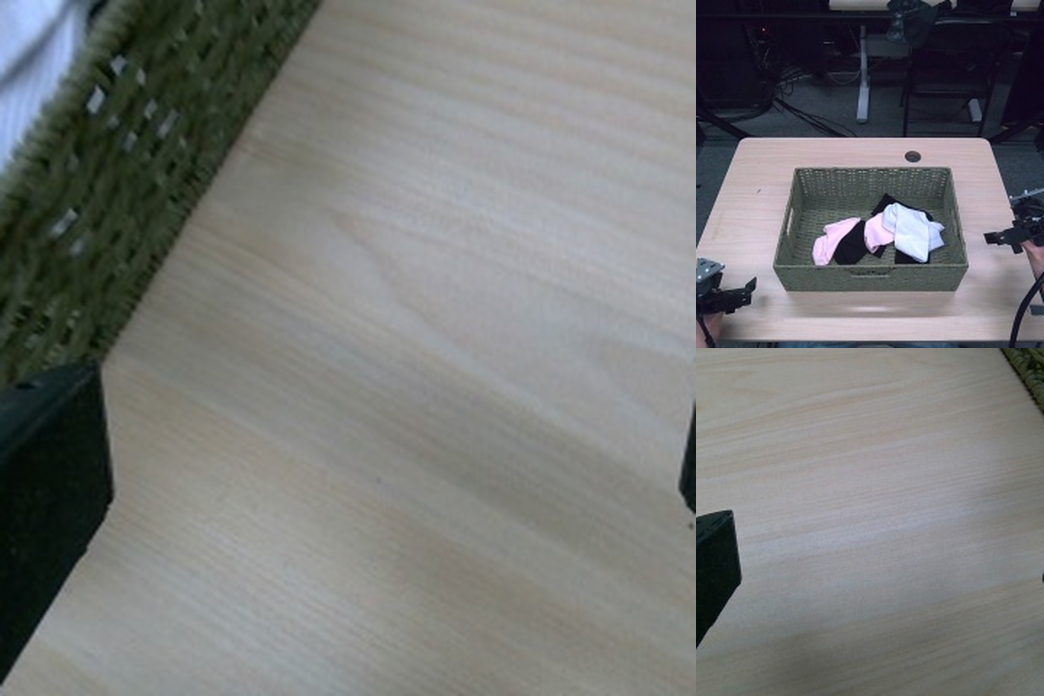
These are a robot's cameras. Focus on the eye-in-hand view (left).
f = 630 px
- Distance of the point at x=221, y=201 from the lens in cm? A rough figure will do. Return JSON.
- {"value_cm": 20}
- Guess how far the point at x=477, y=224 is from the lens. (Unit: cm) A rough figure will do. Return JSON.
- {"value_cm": 19}
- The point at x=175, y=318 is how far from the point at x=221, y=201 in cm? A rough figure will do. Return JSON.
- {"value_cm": 4}
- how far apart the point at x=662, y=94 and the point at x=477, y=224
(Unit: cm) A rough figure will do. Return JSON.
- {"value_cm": 7}
